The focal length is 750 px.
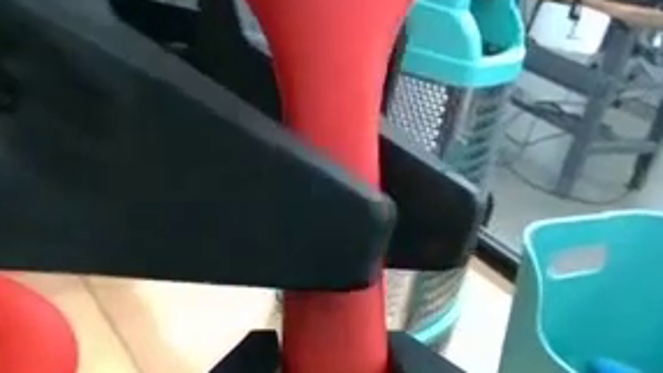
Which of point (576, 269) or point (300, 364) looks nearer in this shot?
point (300, 364)

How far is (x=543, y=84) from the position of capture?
391.3 centimetres

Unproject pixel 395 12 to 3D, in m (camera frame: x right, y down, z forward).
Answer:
(0.009, -0.024, 0.109)

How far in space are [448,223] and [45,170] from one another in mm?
62

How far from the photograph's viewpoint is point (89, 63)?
0.347 ft

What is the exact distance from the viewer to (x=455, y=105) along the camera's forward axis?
449 mm

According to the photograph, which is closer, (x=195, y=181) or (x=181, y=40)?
(x=195, y=181)

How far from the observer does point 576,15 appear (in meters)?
3.641

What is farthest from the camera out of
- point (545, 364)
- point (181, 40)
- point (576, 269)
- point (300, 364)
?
point (576, 269)

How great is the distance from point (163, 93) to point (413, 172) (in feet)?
0.136

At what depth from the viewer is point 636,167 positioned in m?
3.803

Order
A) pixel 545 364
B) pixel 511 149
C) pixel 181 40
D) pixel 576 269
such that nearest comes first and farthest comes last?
pixel 181 40, pixel 545 364, pixel 576 269, pixel 511 149

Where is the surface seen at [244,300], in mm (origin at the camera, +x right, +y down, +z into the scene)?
(-63, 82, 535)

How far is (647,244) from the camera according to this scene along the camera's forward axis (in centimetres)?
52.8

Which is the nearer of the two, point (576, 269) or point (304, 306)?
point (304, 306)

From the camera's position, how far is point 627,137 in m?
3.834

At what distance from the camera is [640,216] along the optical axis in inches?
20.47

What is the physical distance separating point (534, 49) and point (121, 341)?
11.571 feet

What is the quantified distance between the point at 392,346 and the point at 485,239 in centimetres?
59.3

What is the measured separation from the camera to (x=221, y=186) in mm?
104

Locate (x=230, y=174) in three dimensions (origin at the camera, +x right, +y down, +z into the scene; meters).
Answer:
(-0.014, -0.002, 0.103)

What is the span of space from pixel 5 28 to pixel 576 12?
3.774m

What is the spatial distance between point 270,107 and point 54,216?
51 mm
